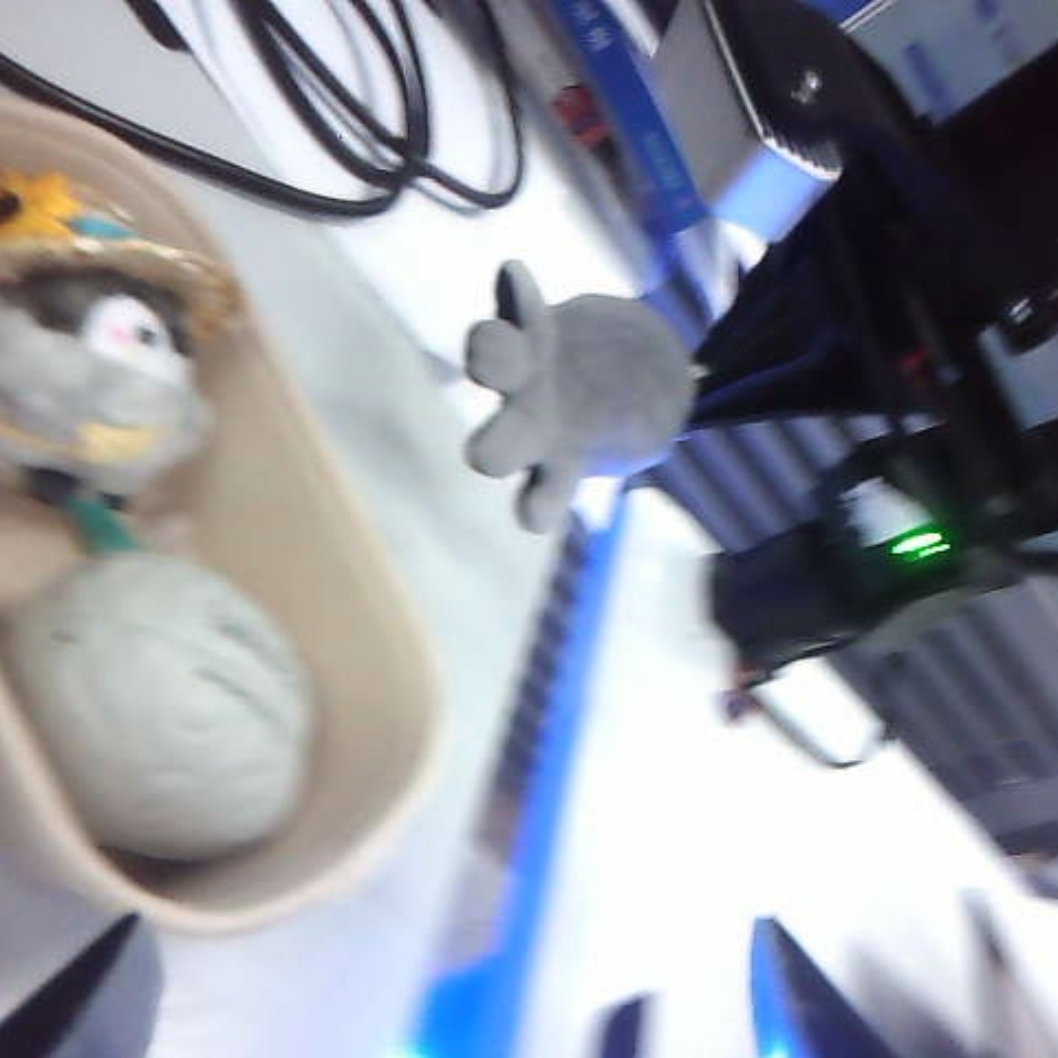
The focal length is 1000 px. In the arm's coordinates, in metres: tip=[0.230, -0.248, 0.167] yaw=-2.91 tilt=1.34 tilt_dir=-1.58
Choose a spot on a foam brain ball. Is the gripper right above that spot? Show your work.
Foam brain ball: at (166, 693)
Where the gripper would land: left of the image
Error right in the image: about 0.007 m
Error up in the image: about 0.071 m
Image right, in the arm's axes = (cos(yaw), sin(yaw)) = (cos(-2.91), sin(-2.91)) = (-0.973, -0.230)
Image up, in the arm's axes = (-sin(yaw), cos(yaw)) = (0.230, -0.973)
Move = error right * image right + error up * image up = 0.007 * (-0.973, -0.230) + 0.071 * (0.230, -0.973) = (0.010, -0.071) m
Goal = tip + move = (0.230, -0.248) + (0.010, -0.071) = (0.240, -0.319) m
Distance to move = sqrt(0.010^2 + (-0.071)^2) = 0.072 m
Lined up (within 0.02 m)? 0.072 >= 0.02, so no
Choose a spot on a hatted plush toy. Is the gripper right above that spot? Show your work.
Hatted plush toy: at (58, 325)
Where the gripper would land: left of the image
Error right in the image: about -0.042 m, ignoring height (the point only appears right of the landing spot because of the viewpoint)
Error up in the image: about 0.131 m
Image right, in the arm's axes = (cos(yaw), sin(yaw)) = (cos(-2.91), sin(-2.91)) = (-0.973, -0.230)
Image up, in the arm's axes = (-sin(yaw), cos(yaw)) = (0.230, -0.973)
Move = error right * image right + error up * image up = -0.042 * (-0.973, -0.230) + 0.131 * (0.230, -0.973) = (0.071, -0.118) m
Goal = tip + move = (0.230, -0.248) + (0.071, -0.118) = (0.301, -0.366) m
Distance to move = sqrt(0.071^2 + (-0.118)^2) = 0.138 m
Lined up (within 0.02 m)? 0.138 >= 0.02, so no
